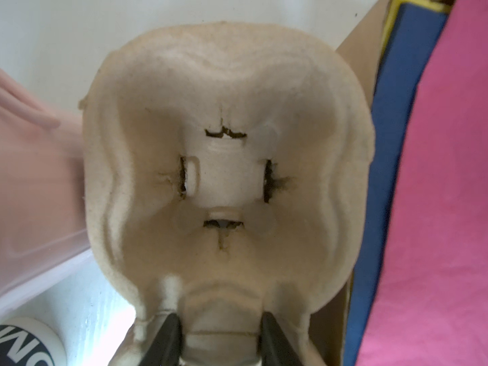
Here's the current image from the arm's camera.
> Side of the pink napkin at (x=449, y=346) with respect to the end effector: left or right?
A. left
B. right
B.
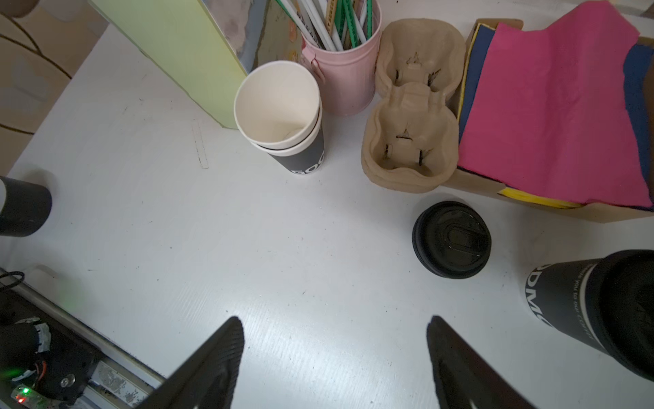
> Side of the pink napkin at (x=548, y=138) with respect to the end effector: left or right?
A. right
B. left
A.
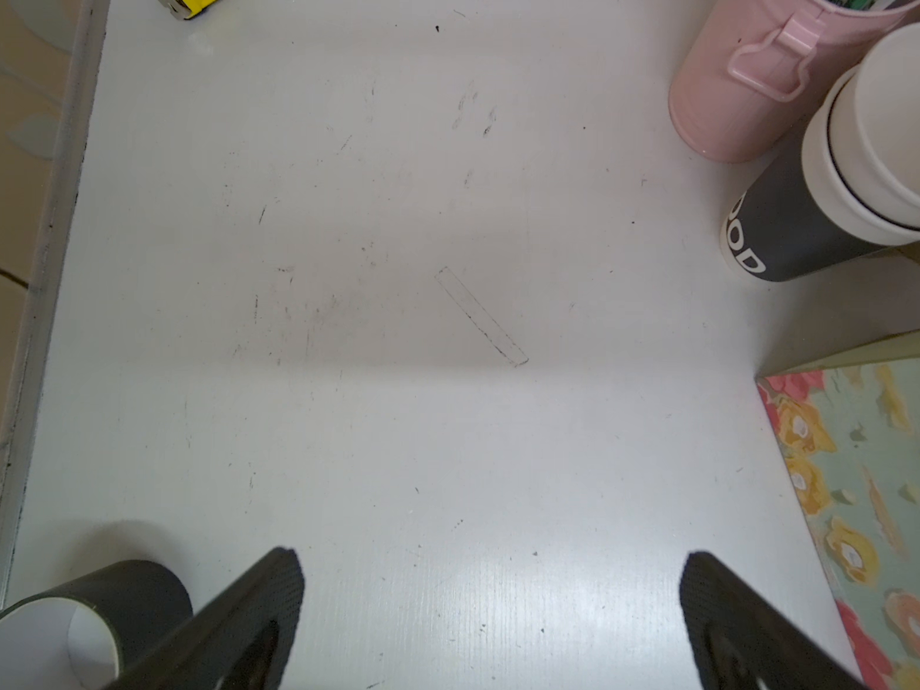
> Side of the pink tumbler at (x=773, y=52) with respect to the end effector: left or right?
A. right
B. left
A.
